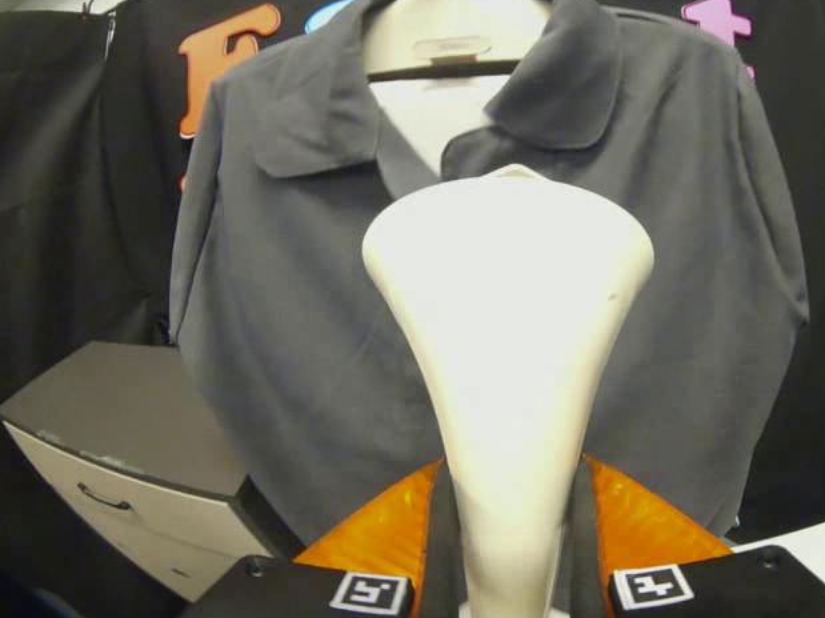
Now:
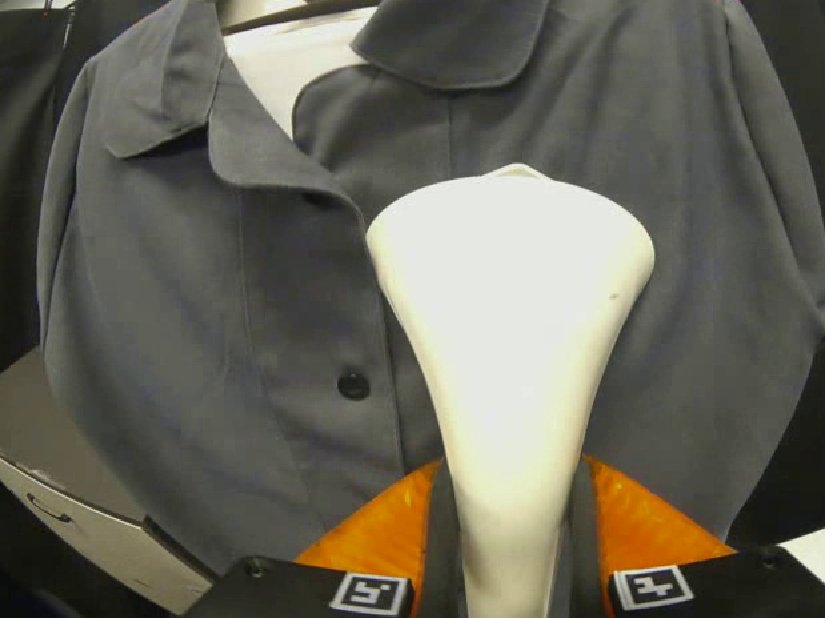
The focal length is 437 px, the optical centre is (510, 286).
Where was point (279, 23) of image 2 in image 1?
[415, 79]
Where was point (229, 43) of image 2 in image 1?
[376, 90]
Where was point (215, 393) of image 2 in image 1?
[353, 364]
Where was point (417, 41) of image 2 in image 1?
[533, 113]
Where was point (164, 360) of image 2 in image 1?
[305, 339]
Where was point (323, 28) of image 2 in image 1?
[454, 90]
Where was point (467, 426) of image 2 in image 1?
moved
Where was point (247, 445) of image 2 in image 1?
[376, 405]
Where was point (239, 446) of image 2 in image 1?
[368, 407]
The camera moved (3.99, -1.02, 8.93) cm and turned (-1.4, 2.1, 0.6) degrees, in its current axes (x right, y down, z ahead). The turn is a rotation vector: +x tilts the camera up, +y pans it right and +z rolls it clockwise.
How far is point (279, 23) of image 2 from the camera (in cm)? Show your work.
In image 1: (415, 79)
Lens distortion: too large to triangulate
Depth ~ 15.1 cm
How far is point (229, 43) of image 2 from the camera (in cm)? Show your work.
In image 1: (376, 90)
Lens distortion: too large to triangulate
Depth ~ 14.8 cm
